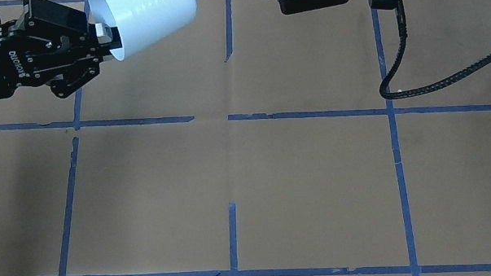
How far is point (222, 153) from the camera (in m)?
0.862
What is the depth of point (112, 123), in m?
0.894
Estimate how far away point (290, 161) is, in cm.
85.0
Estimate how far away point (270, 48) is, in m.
0.937
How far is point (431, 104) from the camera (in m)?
0.873
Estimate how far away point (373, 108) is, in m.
0.875
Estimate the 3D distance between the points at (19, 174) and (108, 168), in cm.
13.6
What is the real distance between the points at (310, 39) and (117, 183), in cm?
38.9
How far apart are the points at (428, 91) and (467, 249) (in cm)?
24.3
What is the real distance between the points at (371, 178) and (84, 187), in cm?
42.4
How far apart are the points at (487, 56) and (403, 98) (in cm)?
15.8
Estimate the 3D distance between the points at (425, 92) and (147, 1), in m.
0.539
